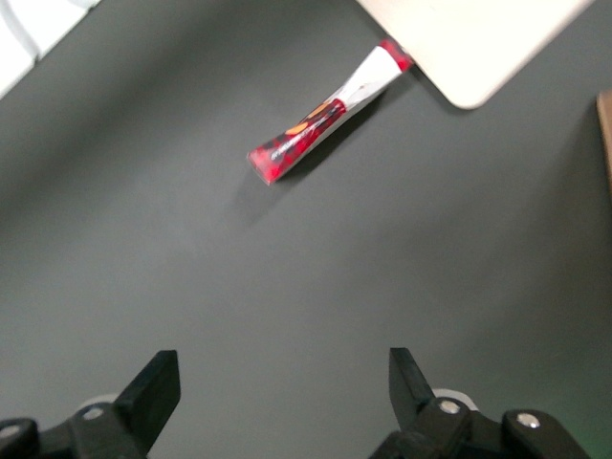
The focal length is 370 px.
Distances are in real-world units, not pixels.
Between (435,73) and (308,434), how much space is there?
0.549m

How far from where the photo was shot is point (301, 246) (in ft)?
1.708

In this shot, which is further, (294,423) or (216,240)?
(294,423)

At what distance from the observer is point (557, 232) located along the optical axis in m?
0.525

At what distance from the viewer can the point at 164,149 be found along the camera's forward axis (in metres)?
0.504

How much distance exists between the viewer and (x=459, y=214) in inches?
20.48

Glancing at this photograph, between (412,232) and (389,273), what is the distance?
0.066 meters

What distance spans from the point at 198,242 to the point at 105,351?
21.2 cm

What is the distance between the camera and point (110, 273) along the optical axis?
1.708 ft

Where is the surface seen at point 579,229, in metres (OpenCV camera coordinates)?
(0.386, -0.008, 0.525)

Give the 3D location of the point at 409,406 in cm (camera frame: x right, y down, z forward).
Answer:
(3.2, 5.5, 11.7)

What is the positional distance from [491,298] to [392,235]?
6.83 inches

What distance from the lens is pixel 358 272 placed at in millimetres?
526

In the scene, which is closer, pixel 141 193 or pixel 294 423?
pixel 141 193

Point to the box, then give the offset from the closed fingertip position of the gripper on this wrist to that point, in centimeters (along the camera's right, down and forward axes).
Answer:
(325,115), offset (3.0, -18.1, 23.6)

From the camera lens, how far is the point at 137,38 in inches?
19.21

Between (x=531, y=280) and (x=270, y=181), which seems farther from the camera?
(x=531, y=280)

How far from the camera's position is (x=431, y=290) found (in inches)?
20.90
